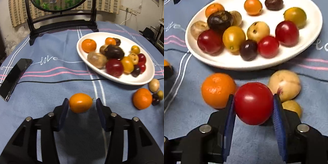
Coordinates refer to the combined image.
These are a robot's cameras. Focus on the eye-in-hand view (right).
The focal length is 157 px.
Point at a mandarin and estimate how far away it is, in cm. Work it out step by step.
Location: (218, 89)
Edge pixels: (207, 104), (227, 74)
Size in the image = √((227 - 207)² + (104 - 74)²) = 36 px
Physical size ≈ 4.4 cm
Depth = focal length · physical size / size in the image = 157 · 4.4 / 36 = 19.2 cm
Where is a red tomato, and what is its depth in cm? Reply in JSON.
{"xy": [253, 106], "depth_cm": 10.3}
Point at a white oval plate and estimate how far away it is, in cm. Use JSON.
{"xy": [310, 36], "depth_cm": 22.9}
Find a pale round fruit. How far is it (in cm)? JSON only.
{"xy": [286, 88], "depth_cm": 17.5}
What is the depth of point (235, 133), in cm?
16.9
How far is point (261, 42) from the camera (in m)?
0.222
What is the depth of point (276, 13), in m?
0.320
